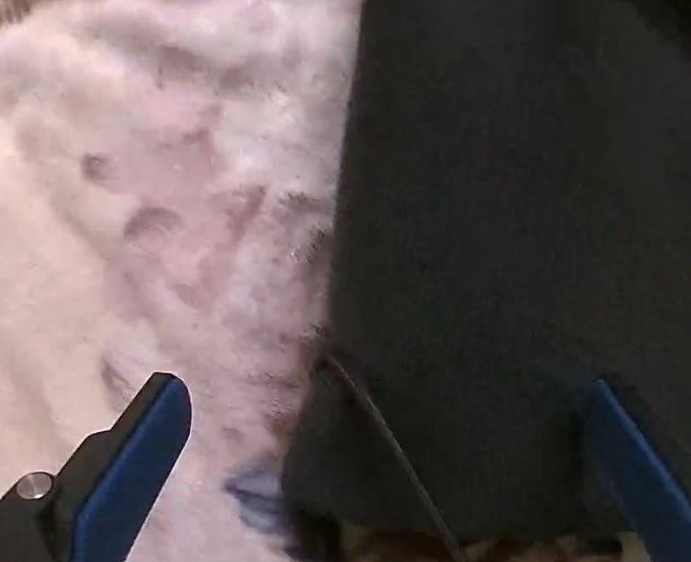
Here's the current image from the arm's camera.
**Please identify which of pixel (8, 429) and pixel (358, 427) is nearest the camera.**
pixel (358, 427)

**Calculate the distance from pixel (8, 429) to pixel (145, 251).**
8.4 centimeters

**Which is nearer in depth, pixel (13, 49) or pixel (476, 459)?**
pixel (476, 459)

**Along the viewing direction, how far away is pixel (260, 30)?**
16.1 centimeters

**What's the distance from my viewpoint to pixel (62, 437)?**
14.9 centimeters

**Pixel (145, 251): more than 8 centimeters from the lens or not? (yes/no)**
yes

